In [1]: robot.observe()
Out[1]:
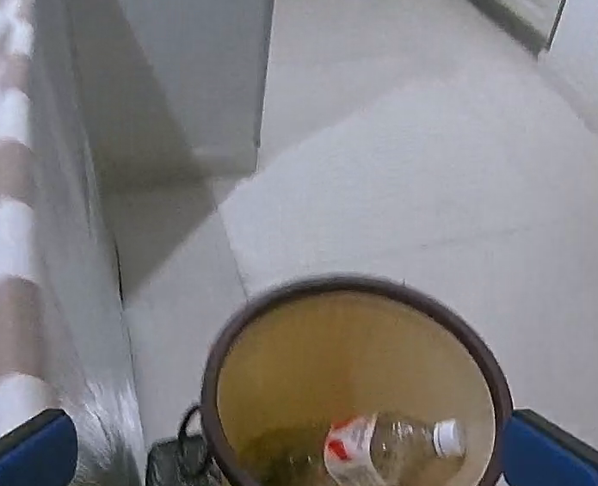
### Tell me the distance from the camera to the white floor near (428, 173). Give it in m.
1.51

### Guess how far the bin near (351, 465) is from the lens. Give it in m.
0.55

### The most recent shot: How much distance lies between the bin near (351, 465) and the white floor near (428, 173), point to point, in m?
1.06

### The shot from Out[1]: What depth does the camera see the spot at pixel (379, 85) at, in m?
1.77

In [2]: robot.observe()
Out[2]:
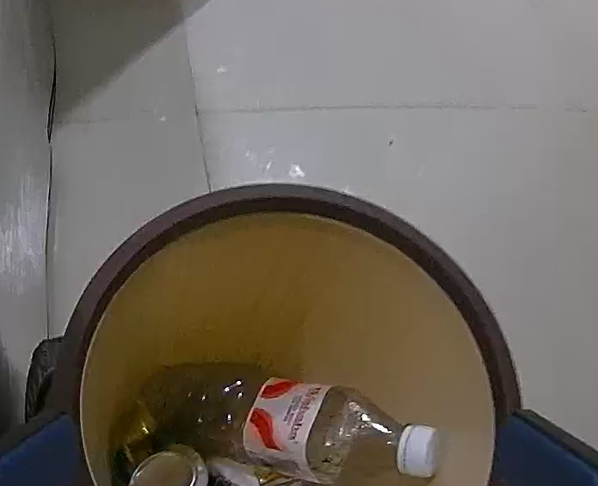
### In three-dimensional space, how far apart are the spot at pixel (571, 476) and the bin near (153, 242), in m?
0.26

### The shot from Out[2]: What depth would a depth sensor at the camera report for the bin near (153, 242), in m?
0.32

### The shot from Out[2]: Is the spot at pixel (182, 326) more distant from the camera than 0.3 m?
Yes

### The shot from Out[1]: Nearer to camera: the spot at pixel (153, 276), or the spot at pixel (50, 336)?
spot at pixel (50, 336)

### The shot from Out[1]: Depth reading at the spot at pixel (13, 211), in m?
0.23

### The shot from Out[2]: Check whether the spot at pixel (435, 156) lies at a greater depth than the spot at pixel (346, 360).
Yes

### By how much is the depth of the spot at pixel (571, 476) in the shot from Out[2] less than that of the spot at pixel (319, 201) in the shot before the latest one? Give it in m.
1.29

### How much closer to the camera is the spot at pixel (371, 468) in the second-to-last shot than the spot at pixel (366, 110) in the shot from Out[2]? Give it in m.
0.53

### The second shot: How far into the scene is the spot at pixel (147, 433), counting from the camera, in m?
0.44

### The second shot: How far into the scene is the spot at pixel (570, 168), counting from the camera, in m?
1.14

